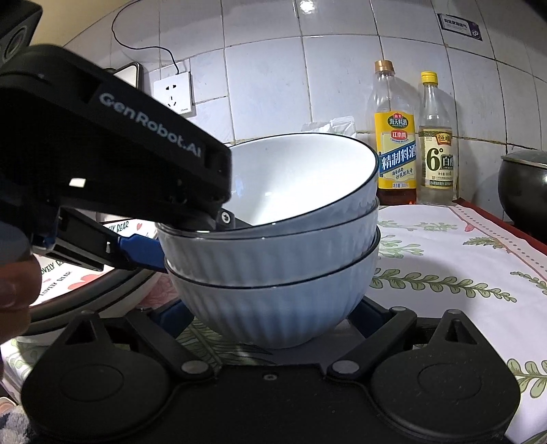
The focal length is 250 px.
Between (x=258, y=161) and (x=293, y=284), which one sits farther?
(x=258, y=161)

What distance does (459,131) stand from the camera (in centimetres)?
37.0

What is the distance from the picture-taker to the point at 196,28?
0.38 m

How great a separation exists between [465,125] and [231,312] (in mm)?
550

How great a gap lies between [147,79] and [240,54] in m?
0.21

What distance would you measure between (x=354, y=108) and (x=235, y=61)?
0.797 ft

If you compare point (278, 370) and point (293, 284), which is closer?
point (278, 370)

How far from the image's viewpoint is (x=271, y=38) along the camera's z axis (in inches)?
14.69

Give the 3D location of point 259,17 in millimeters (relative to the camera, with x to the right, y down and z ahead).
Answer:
(-18, -422, 355)

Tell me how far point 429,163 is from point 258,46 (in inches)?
14.89

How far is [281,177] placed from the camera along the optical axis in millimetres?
162

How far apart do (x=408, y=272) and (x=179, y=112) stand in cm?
49.0

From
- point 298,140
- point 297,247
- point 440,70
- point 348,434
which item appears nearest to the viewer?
point 348,434

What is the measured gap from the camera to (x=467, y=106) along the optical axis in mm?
344

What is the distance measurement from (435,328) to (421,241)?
23.2cm

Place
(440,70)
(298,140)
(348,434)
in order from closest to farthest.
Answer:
(348,434) → (298,140) → (440,70)

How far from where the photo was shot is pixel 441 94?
350 millimetres

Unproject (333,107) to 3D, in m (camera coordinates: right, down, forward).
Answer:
(0.117, -0.237, 0.412)

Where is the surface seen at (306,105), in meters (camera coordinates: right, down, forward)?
(0.068, -0.242, 0.420)

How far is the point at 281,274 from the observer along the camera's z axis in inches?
3.25

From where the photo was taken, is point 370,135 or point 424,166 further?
point 370,135

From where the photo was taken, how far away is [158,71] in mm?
427

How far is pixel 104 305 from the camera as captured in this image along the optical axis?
5.22 inches
